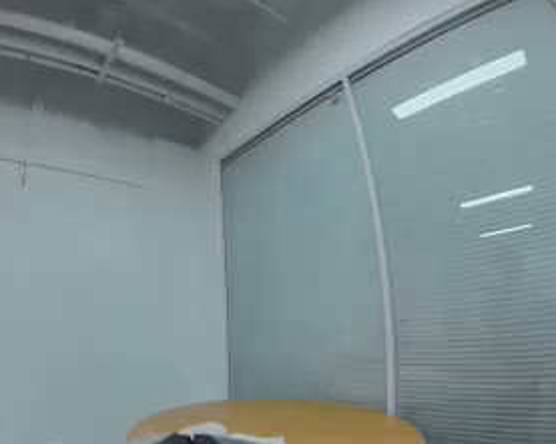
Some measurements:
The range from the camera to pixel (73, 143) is 185 centimeters.
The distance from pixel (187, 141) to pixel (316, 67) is 128 centimeters.
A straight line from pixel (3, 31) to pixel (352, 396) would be 283 centimeters long.
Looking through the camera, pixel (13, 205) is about 141 centimeters away.
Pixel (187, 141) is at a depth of 267 centimeters.
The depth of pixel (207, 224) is 239 centimeters.
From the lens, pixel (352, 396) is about 133 centimeters away.
